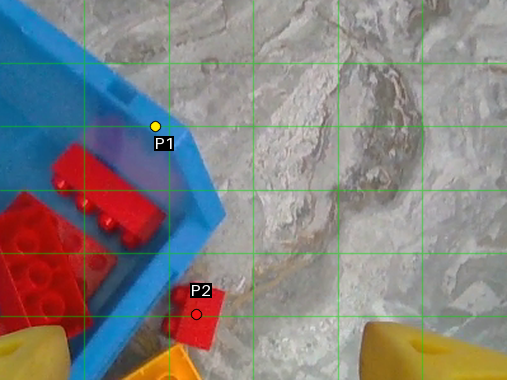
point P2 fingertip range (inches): 6.7
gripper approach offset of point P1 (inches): 4.6
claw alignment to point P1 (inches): left by 0.9, then up by 0.0
